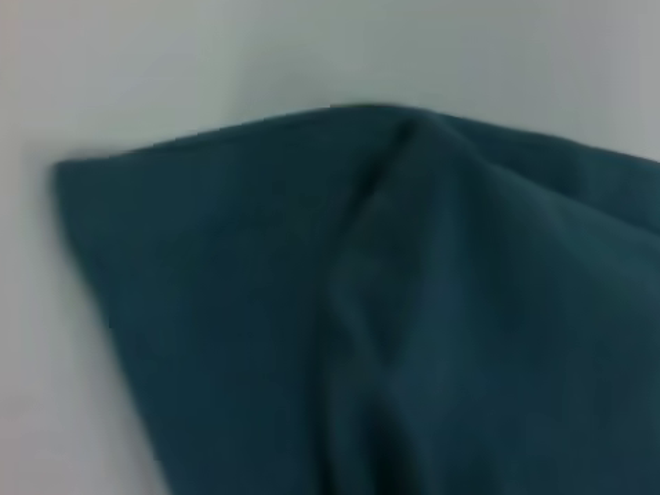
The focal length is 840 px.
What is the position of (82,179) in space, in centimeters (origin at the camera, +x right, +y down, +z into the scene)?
(-5.8, -1.6, 19.4)

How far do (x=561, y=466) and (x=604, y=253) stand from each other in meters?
0.06

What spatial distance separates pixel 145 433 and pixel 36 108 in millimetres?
80

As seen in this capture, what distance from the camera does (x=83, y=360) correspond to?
186mm

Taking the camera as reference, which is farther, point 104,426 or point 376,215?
point 376,215

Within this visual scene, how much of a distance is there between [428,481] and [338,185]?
0.08 m

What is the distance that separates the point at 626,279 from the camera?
0.24 meters

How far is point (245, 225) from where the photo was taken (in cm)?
21.4

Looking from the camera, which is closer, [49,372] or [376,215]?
[49,372]

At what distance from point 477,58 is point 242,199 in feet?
0.35

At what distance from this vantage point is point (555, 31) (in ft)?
1.00

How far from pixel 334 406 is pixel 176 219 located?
60 millimetres

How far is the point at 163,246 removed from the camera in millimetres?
202

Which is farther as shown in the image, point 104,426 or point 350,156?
point 350,156

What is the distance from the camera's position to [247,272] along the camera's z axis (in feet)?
0.69

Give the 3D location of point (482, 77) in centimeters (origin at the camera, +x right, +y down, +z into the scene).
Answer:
(4.9, -5.5, 28.0)

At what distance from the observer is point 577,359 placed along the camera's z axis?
8.98 inches

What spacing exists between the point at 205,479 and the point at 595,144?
0.617 ft

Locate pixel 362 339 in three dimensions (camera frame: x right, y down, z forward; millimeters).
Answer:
(8, 22, 198)

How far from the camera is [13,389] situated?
0.582ft

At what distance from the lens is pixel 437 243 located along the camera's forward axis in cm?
20.9
